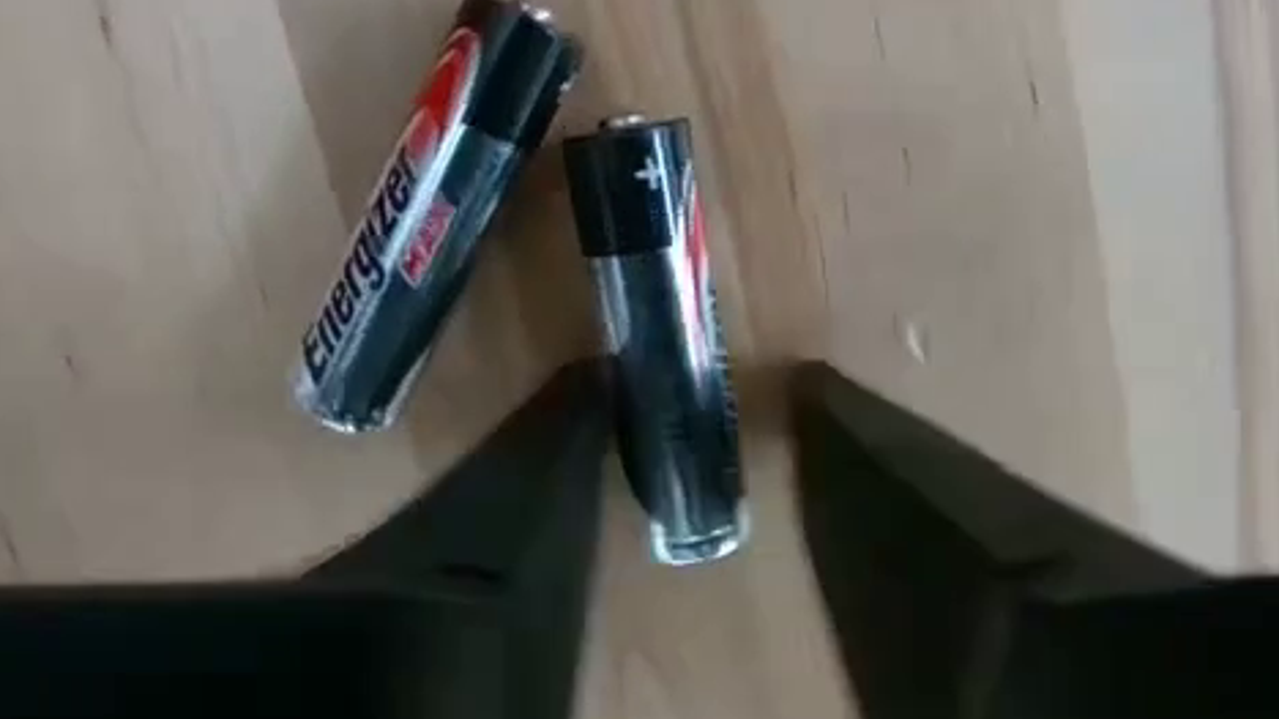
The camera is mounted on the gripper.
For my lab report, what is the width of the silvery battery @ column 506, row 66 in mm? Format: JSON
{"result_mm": 11}

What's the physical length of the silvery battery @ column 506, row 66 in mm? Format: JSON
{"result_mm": 46}

